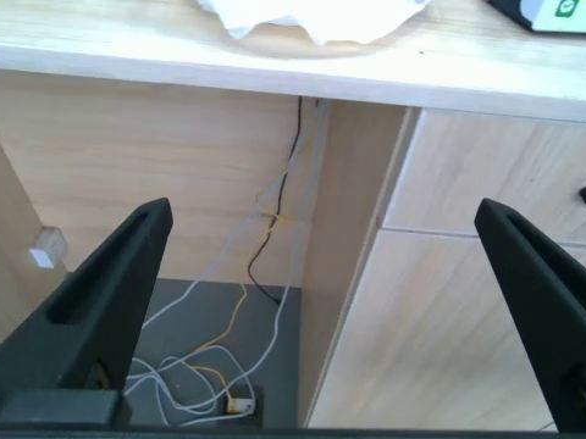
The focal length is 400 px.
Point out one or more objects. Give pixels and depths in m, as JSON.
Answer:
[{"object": "drawers", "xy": [443, 159], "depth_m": 0.342}]

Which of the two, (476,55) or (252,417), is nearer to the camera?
(476,55)

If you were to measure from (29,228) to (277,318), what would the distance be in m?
0.693

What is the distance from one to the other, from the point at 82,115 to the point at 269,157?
0.396m

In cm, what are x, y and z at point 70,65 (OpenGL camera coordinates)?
(-16.5, 11.4, -30.1)

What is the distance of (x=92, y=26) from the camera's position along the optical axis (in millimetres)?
316

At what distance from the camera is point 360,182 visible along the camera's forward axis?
0.480 meters

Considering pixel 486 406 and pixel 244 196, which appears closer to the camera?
pixel 486 406

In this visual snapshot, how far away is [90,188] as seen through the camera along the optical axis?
0.995 meters

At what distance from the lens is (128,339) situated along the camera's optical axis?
0.098 meters

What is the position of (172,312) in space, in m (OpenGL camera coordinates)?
(-0.349, -0.272, -1.167)

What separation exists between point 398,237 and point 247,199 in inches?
24.15

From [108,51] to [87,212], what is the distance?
87.3cm

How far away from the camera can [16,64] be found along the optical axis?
301mm

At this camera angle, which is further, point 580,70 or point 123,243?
point 580,70

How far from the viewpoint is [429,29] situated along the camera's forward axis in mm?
339

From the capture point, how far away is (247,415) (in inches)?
39.98

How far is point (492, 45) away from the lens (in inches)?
12.87
